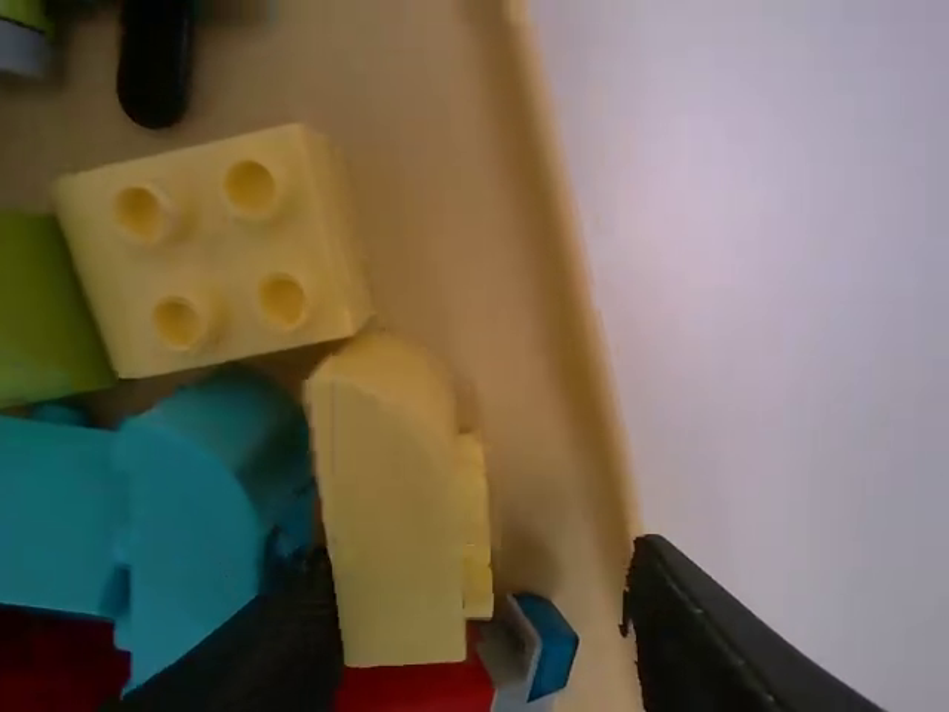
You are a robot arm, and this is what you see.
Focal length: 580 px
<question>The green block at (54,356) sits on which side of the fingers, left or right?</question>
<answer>The answer is left.</answer>
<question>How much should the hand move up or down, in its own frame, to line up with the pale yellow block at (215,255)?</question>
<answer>You'd move 4.9 cm up.</answer>
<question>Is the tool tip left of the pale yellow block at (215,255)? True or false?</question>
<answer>False.</answer>
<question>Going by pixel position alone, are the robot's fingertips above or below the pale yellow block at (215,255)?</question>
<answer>The robot's fingertips appear below the pale yellow block at (215,255) in the photo.</answer>
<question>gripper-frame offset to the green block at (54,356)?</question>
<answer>Move 6.9 cm left, 3.3 cm up and 1.2 cm forward.</answer>
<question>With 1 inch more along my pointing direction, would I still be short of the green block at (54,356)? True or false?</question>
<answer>False.</answer>
